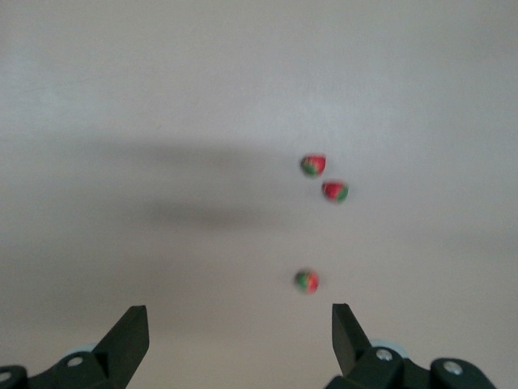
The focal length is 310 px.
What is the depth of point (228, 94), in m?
0.450
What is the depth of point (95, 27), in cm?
43.5
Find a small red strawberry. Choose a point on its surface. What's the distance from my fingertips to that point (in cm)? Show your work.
Where the fingertips would meet: at (240, 309), depth ≈ 16.4 cm
Small red strawberry: at (313, 162), depth ≈ 46.1 cm
Ahead = object depth - fingertip depth = 46.1 - 16.4 = 29.7 cm
Right of the fingertips ≈ 8.8 cm
Down from the fingertips ≈ -10.9 cm
Total distance = √(ahead² + right² + down²) = √(29.7² + 8.8² + (-10.9)²) = 32.8 cm
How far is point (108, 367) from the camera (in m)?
0.113
